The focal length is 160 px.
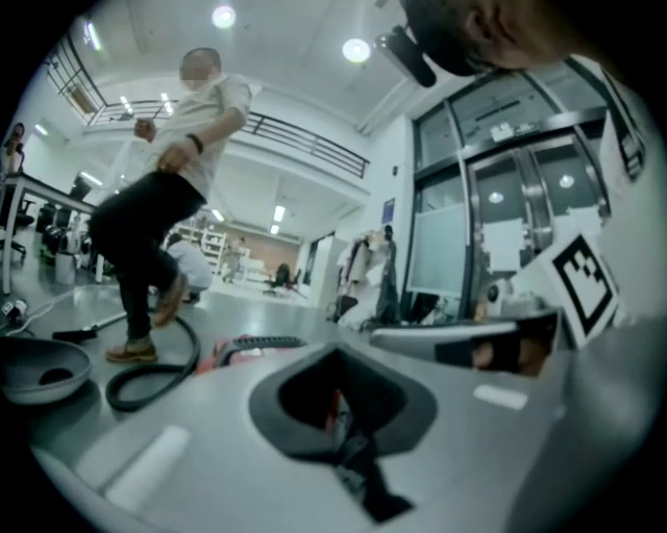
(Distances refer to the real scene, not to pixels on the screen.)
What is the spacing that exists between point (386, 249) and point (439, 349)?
227.0 cm

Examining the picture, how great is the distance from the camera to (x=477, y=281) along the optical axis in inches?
58.75

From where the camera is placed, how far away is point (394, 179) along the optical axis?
2.511 m

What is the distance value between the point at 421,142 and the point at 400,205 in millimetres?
1686

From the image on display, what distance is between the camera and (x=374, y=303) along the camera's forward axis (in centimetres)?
207.6

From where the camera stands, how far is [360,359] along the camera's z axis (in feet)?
0.263

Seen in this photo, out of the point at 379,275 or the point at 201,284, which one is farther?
the point at 379,275

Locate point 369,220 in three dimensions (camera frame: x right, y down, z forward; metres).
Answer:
(0.635, -0.894, 2.918)

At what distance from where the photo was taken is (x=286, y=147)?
240.3 centimetres

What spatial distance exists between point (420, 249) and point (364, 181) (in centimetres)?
203.5

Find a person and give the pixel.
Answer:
(157, 199)

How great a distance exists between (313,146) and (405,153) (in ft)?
6.033

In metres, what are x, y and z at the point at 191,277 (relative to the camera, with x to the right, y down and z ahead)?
(-1.495, 0.114, 1.274)

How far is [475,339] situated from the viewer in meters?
0.065

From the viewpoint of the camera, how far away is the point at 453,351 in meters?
0.071

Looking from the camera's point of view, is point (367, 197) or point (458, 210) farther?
point (367, 197)

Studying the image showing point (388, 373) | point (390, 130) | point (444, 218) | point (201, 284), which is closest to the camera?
point (388, 373)

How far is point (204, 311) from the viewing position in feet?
4.124

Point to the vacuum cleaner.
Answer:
(245,345)
